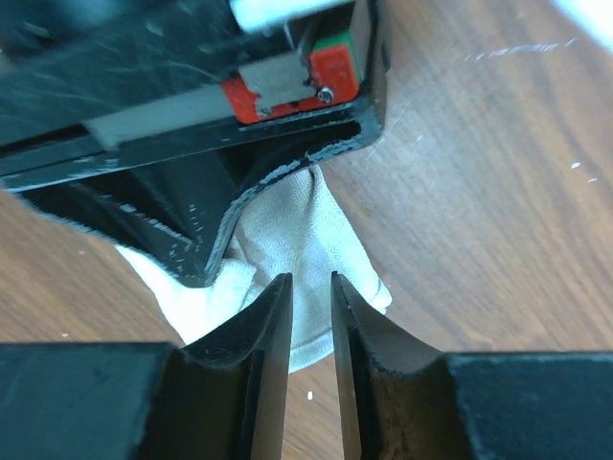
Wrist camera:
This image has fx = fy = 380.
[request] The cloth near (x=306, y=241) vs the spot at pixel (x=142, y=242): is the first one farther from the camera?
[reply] yes
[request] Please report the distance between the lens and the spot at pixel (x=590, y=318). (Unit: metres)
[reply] about 0.198 meters
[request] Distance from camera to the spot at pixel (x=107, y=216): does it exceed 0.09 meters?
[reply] yes
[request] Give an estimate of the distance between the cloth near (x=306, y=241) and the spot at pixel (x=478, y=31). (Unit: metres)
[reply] about 0.111 meters
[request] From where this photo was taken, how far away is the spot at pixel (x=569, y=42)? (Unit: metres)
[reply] about 0.153 meters
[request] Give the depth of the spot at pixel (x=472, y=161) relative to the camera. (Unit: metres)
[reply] about 0.168 meters
